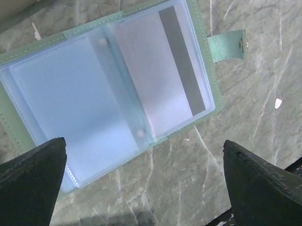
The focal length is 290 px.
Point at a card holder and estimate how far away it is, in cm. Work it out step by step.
Location: (98, 88)
Edge pixels: (10, 136), (203, 29)
Size in pixels = √((203 - 10)² + (136 - 29)²) = 221 px
Actual size ≈ 15.9 cm
Distance = focal length × actual size / size in pixels = 290 × 15.9 / 221 = 20.9 cm
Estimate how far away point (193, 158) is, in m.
0.253
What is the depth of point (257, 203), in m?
0.098
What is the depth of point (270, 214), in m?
0.088
